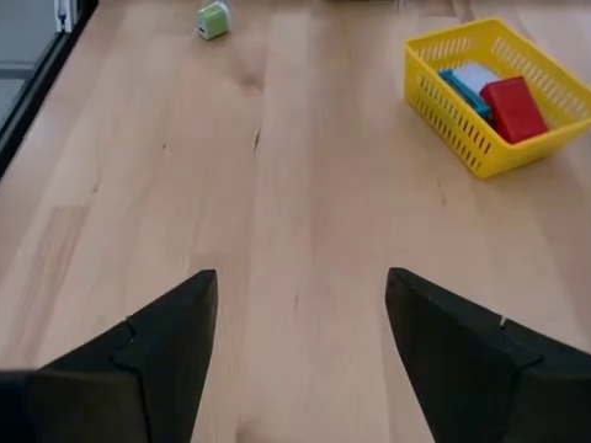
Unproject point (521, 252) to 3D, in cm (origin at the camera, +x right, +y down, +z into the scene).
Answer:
(17.6, 2.5, 32.2)

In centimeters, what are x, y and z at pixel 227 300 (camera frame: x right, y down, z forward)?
(-5.0, 5.8, 28.9)

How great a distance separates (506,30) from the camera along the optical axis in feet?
1.314

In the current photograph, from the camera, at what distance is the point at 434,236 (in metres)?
0.328

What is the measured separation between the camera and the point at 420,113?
1.333 ft

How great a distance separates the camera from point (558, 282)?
0.309 meters

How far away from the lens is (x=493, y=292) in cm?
30.3

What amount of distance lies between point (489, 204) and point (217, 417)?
27.2 centimetres

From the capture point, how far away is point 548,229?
33.6 cm

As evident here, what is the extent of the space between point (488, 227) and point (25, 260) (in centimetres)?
37.2

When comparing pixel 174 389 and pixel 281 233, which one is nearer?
pixel 174 389

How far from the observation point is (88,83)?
0.423 m

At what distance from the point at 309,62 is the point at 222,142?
155 millimetres

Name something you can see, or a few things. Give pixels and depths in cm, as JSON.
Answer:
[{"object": "red block", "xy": [515, 110], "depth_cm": 36.3}, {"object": "green block", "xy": [212, 20], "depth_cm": 45.7}]

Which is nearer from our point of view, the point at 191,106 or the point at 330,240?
the point at 330,240

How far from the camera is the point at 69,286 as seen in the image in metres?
0.290

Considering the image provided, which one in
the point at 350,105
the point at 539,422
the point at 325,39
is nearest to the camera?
the point at 539,422

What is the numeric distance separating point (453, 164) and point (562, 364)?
0.337 m
